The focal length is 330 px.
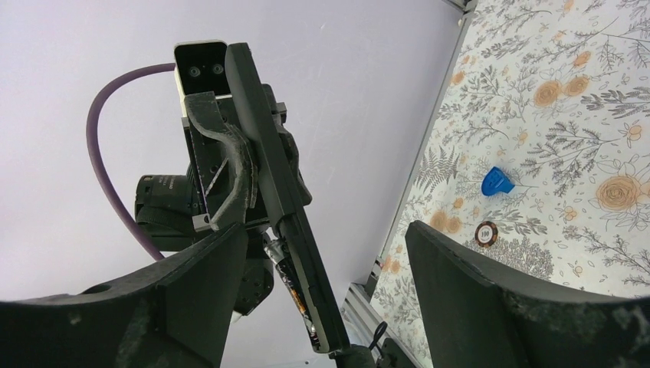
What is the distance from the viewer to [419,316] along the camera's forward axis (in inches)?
22.70

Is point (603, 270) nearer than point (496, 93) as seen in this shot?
Yes

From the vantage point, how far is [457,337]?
0.093 meters

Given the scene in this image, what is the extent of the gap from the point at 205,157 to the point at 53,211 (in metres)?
0.577

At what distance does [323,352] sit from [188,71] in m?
0.227

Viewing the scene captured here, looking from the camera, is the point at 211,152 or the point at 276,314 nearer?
the point at 211,152

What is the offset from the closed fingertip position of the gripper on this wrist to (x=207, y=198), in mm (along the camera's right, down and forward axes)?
(-76, -11, 61)

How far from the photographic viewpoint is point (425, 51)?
2.550ft

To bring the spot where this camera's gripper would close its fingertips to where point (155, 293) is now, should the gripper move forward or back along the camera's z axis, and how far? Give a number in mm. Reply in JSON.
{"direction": "back", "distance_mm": 75}

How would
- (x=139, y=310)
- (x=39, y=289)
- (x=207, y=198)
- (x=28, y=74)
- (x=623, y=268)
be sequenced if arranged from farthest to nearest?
(x=39, y=289)
(x=28, y=74)
(x=623, y=268)
(x=207, y=198)
(x=139, y=310)

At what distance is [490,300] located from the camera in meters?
0.074

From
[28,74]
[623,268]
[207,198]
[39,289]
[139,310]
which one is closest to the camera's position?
[139,310]

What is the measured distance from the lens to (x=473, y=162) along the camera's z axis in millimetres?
564

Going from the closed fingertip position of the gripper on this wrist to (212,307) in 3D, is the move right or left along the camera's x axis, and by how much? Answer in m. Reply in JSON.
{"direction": "left", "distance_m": 0.036}

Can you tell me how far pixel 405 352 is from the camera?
58.1cm

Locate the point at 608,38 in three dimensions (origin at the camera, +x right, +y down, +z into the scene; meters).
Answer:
(0.352, -0.188, 0.413)

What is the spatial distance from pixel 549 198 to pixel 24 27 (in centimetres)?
84.7

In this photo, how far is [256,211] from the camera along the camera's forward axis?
0.697 feet

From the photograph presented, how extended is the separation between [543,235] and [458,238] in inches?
5.68

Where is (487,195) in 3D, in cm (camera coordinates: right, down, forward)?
(24.1, 1.2, 50.1)

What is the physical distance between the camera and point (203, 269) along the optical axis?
9.9cm

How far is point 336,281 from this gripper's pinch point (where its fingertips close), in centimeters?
70.2

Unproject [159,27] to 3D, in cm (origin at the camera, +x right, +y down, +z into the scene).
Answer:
(-31.1, -29.5, 60.4)

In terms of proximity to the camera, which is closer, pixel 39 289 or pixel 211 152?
pixel 211 152

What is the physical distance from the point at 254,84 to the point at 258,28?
0.577 meters

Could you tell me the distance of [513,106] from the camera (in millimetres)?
521

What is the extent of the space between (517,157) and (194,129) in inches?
17.81
